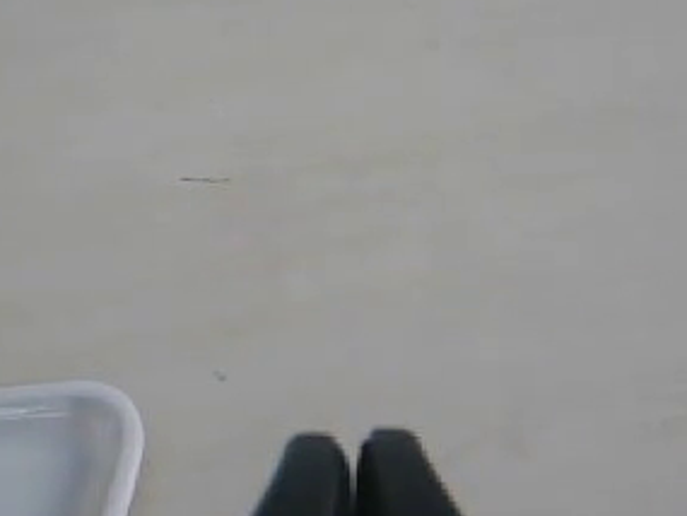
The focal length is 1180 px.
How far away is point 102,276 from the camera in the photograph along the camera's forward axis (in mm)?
457

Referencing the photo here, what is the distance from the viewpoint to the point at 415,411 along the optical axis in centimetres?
36.9

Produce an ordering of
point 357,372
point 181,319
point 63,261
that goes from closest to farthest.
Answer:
point 357,372 < point 181,319 < point 63,261

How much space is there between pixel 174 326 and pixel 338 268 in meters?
0.062

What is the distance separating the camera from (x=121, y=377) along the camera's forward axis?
410 mm

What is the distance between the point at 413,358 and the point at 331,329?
3.4cm

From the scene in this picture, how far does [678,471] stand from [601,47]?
235 millimetres

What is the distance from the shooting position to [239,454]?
37.1cm

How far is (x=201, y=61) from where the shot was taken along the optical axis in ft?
1.892

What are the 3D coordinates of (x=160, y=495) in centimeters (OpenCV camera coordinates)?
(-5.5, 7.2, 36.5)

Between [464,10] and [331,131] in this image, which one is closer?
[331,131]

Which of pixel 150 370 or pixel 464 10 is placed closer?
pixel 150 370

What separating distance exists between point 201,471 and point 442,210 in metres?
0.138

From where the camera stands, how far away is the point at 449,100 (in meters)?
0.503

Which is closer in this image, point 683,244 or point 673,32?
point 683,244

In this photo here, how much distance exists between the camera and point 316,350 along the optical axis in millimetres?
399

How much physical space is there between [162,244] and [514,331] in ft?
0.497

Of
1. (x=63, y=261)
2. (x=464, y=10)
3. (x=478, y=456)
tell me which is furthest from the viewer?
(x=464, y=10)

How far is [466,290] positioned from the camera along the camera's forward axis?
1.334 feet

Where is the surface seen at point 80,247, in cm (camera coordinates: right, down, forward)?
(-10.5, -0.4, 47.5)

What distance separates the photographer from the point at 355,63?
1.782ft

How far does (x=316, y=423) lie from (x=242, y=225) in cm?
11.5

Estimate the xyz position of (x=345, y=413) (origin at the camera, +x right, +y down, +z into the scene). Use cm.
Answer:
(0.1, 4.9, 37.4)
